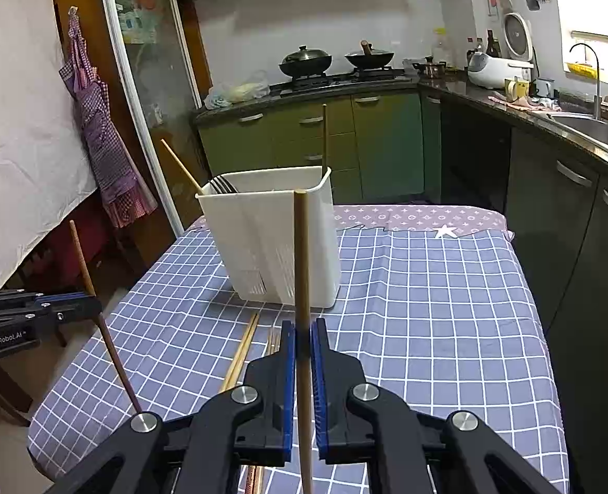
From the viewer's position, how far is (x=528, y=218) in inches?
32.80

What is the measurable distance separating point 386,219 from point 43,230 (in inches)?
45.20

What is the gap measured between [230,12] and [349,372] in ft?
7.86

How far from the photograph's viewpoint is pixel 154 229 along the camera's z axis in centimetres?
145.1

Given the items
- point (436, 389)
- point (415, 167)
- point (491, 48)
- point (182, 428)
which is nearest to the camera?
point (182, 428)

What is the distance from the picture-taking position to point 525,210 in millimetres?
847

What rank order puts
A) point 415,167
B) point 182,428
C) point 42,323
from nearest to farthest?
point 182,428
point 42,323
point 415,167

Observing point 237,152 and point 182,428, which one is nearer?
point 182,428

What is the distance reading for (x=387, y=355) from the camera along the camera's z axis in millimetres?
312

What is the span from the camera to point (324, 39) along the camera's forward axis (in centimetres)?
186.4

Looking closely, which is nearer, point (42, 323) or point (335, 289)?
point (42, 323)

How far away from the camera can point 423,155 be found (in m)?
1.80

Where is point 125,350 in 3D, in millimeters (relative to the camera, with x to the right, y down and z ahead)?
(-244, 141, 373)

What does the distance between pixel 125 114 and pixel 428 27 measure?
204.6cm

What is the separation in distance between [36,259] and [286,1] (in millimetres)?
2162

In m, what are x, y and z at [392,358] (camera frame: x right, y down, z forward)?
(0.092, 0.114, 0.307)

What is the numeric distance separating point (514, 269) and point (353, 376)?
39.5 cm

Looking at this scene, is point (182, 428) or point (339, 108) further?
point (339, 108)

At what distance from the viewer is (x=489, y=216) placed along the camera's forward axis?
0.49 metres

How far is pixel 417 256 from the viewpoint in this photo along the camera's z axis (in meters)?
0.44

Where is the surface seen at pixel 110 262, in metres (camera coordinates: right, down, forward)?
(-1.051, 0.078, 1.514)

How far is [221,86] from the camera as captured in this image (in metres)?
1.80

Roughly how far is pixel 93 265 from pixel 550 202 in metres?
1.85
